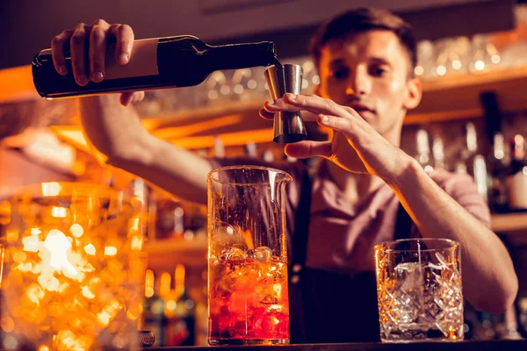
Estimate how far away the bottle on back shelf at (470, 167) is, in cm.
216.6
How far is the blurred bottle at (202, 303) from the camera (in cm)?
240.0
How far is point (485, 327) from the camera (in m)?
2.02
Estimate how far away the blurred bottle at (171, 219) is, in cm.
247.7
